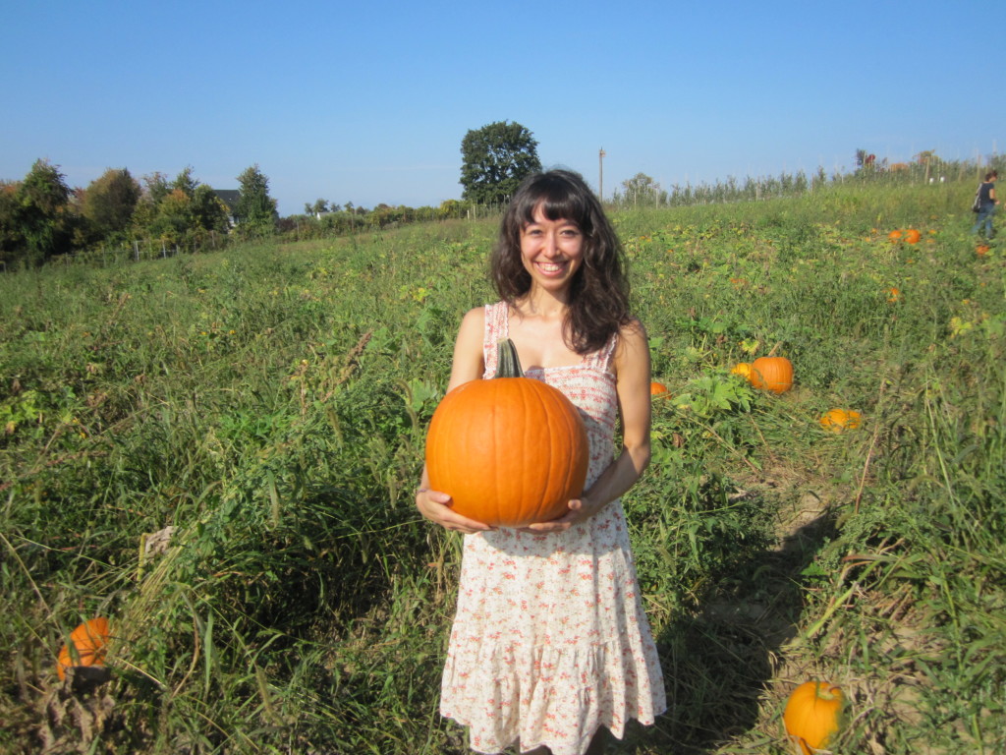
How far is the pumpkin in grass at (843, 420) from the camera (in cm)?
362.4
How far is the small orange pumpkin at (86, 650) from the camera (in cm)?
210.7
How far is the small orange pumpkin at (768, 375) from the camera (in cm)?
428.9
